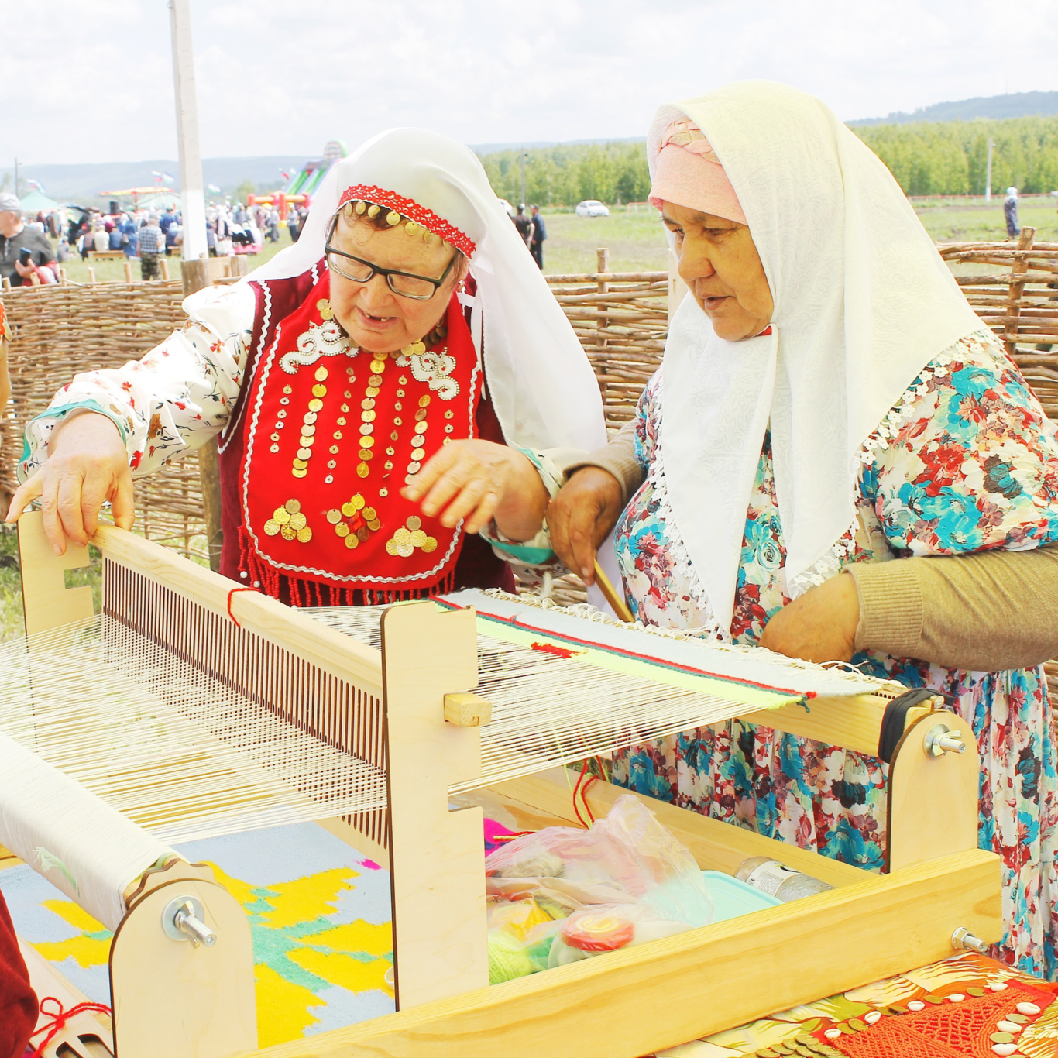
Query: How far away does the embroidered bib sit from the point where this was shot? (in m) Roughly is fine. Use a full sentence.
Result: The embroidered bib sits 2.2 metres from the camera.
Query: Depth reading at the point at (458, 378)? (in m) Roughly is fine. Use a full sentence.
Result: The point at (458, 378) is at a depth of 2.3 metres.
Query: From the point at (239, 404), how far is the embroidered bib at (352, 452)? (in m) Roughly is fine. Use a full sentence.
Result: The point at (239, 404) and the embroidered bib at (352, 452) sit about 0.2 metres from each other.
